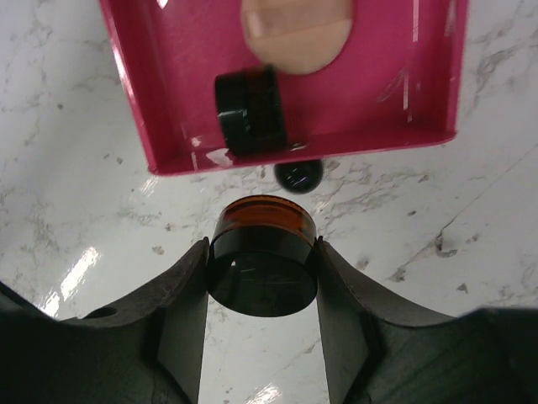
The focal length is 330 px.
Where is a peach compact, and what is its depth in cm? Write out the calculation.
Pixel: (296, 34)
Endpoints: (245, 37), (347, 37)
Size in pixels = 347 - 245 = 102 px
Actual size ~ 5.6 cm
Distance = focal length * actual size / size in pixels = 330 * 5.6 / 102 = 18.1 cm
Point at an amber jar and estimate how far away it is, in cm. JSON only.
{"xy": [262, 265], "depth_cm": 12.3}
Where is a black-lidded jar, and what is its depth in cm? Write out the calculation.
Pixel: (248, 109)
Endpoints: (242, 69), (257, 153)
Size in pixels = sqrt((257 - 242)**2 + (153 - 69)**2) = 85 px
Actual size ~ 4.3 cm
Distance = focal length * actual size / size in pixels = 330 * 4.3 / 85 = 16.7 cm
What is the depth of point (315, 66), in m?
0.183
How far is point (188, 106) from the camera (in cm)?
20.4
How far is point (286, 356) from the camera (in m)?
0.321
